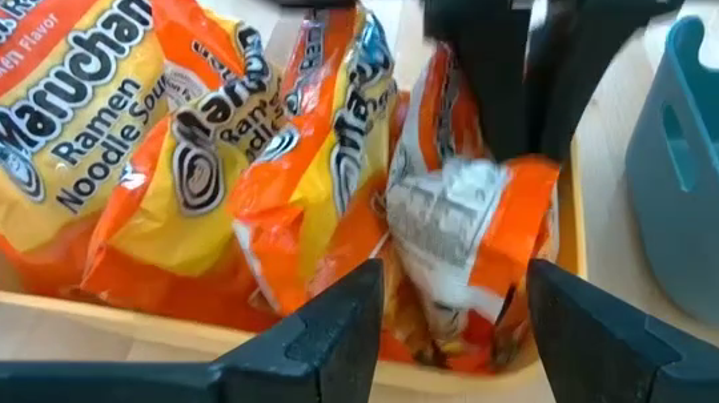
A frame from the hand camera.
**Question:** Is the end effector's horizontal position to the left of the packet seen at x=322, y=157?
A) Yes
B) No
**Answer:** B

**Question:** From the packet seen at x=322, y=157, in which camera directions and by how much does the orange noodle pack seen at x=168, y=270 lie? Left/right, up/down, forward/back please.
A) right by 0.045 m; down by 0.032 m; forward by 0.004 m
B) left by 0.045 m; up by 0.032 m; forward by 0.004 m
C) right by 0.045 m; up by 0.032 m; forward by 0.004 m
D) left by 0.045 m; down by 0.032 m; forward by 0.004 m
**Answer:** D

